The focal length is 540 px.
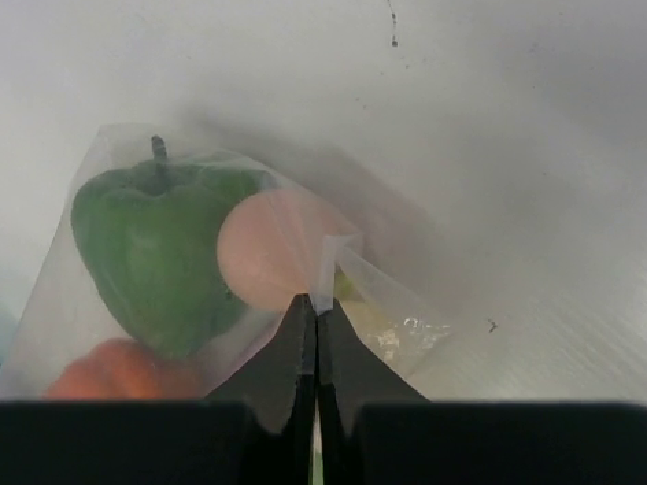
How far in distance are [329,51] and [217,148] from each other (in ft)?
0.252

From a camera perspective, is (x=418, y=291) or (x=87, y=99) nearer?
(x=418, y=291)

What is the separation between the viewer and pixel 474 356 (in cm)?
21.4

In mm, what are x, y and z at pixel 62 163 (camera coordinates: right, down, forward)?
(-167, -50, 341)

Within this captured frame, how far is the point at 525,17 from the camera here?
0.193 m

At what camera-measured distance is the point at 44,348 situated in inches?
14.63

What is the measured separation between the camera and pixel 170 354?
222 millimetres

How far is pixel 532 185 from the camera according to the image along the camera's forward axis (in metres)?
0.197

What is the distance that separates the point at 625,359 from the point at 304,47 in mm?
181

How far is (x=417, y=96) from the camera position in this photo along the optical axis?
8.55 inches

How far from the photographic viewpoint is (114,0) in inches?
11.98

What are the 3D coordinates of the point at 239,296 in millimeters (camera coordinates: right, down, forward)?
(-33, 21, 213)

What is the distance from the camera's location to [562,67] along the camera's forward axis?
0.619 ft

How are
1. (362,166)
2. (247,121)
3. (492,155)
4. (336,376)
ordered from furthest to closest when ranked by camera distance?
(247,121) → (362,166) → (492,155) → (336,376)

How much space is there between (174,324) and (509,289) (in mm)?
133

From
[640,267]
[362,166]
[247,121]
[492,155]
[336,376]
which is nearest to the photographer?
[336,376]

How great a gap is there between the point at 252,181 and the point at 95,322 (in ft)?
0.586

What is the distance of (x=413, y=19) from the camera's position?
215mm

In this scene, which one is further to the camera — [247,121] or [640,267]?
[247,121]

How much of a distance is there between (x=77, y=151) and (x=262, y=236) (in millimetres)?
186

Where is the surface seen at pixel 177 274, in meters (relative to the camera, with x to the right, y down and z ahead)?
(-0.059, 0.013, 0.217)

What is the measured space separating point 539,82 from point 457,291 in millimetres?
84

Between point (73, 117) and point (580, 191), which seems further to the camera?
point (73, 117)
